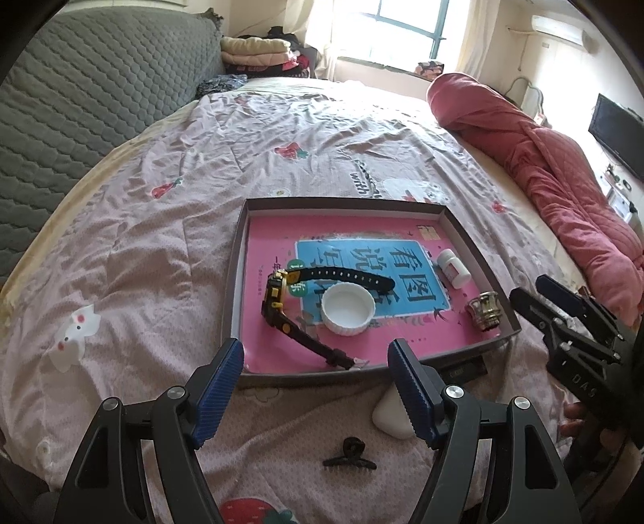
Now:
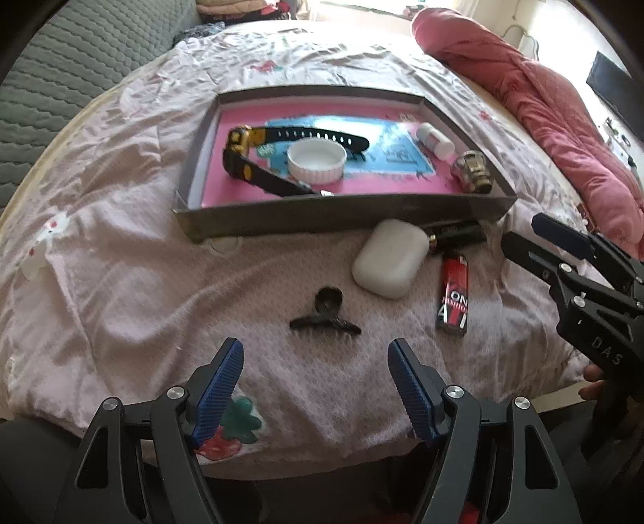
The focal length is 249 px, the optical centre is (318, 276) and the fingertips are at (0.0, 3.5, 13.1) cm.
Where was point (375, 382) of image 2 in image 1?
[383, 498]
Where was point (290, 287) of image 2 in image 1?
[323, 433]
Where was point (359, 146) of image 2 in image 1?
[386, 286]
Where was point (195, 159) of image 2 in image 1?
[232, 294]
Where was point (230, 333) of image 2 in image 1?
[276, 467]
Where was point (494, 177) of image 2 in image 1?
[503, 310]
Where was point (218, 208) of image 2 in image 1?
[266, 377]
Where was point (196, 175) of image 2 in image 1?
[233, 312]
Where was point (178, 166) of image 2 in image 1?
[211, 290]
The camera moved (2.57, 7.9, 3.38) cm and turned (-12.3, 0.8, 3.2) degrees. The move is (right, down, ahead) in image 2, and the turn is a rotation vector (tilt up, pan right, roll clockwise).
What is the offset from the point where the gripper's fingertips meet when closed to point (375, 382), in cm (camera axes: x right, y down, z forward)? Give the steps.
Match in image 1: (383, 498)
Lens distortion: too large to triangulate
Estimated depth ≈ 13.7 cm
Right of the camera ≈ 3.5 cm
Down from the camera ≈ 6.3 cm
Offset = (right, down, depth) − fingertips = (3.5, 6.3, 13.7) − (0.0, 3.5, 13.1) = (3.5, 2.8, 0.6) cm
Is that point where the fingertips would close? no
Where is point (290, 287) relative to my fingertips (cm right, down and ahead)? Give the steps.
Match in image 1: (323, 433)
Lens distortion: too large to triangulate
Estimated depth ≈ 16.0 cm
Right of the camera = (x − centre x) × depth / focal length = (290 − 318) × 16.0 / 249 = -1.8 cm
Down from the camera = (y − centre y) × depth / focal length = (287 − 276) × 16.0 / 249 = 0.7 cm
Offset = (right, down, depth) − fingertips = (-1.8, 0.7, 16.0) − (0.0, 3.5, 13.1) = (-1.8, -2.8, 2.9) cm
Is that point where the fingertips would close? no
